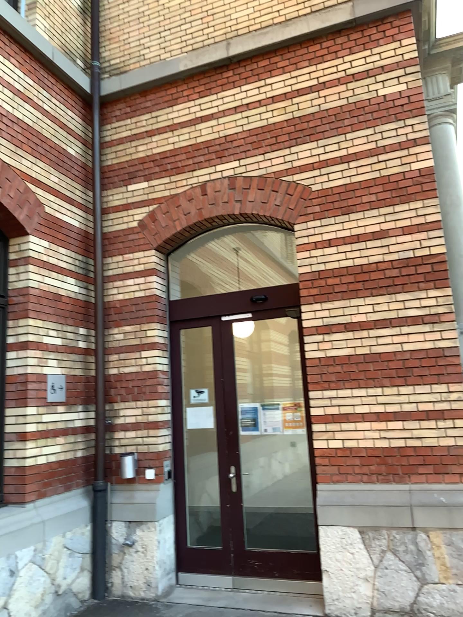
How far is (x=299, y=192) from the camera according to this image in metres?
4.86

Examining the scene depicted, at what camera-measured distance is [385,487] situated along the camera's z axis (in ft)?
13.6

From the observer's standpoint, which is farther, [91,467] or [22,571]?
[91,467]

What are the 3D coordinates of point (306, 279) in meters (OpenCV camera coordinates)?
(0.70, -0.21, 4.72)

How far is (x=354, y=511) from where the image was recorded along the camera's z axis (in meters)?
4.14

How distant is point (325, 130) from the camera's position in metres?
4.92

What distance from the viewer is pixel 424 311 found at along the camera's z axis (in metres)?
4.29

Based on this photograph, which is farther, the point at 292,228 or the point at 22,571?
the point at 292,228

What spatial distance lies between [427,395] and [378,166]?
6.72ft

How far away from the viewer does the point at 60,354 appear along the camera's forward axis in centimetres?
484

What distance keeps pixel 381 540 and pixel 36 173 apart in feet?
14.3

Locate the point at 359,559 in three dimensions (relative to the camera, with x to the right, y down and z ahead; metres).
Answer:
(1.02, 2.04, 4.05)

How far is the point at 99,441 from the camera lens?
15.9 feet

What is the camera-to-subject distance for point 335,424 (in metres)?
4.40

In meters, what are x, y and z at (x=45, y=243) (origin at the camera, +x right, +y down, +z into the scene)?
(-1.75, -0.55, 4.86)

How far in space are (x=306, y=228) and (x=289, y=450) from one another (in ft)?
6.91

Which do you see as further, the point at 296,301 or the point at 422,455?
the point at 296,301

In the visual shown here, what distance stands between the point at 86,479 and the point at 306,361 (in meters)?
2.29

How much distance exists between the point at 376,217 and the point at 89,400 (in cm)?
317

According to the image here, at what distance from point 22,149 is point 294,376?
3301 millimetres

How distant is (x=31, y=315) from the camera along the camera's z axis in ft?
15.3
